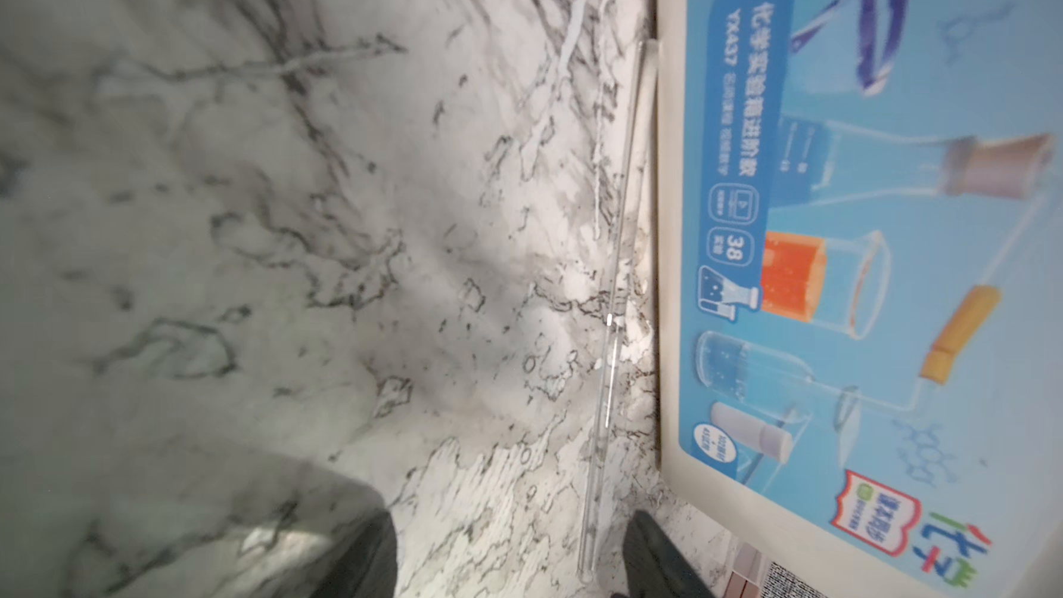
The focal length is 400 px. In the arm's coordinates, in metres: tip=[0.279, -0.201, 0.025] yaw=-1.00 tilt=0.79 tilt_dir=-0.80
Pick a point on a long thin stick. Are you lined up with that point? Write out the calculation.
Long thin stick: pixel (612, 337)
Where the gripper would land if lowered vertically: (447, 488)
Gap right in the picture ≈ 0.079 m
Gap up in the picture ≈ 0.018 m
Picture right, in the arm's axes = (cos(yaw), sin(yaw)) = (cos(-1.00), sin(-1.00)) = (0.540, -0.841)
Picture up, in the arm's axes = (-sin(yaw), cos(yaw)) = (0.841, 0.540)
Move = gap right × picture right + gap up × picture up = 0.079 × (0.540, -0.841) + 0.018 × (0.841, 0.540) = (0.058, -0.057) m
Target = tip + move = (0.279, -0.201) + (0.058, -0.057) = (0.337, -0.258) m
Distance to move = √(0.058² + (-0.057)²) = 0.081 m
Lined up (within 0.02 m)? 0.081 ≥ 0.02, so no
